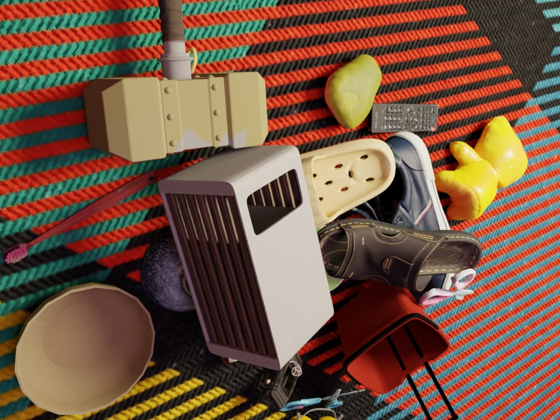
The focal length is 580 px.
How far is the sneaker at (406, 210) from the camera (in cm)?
91.3
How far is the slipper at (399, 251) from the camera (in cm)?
83.0
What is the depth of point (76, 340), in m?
0.653
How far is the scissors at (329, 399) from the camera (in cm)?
90.0
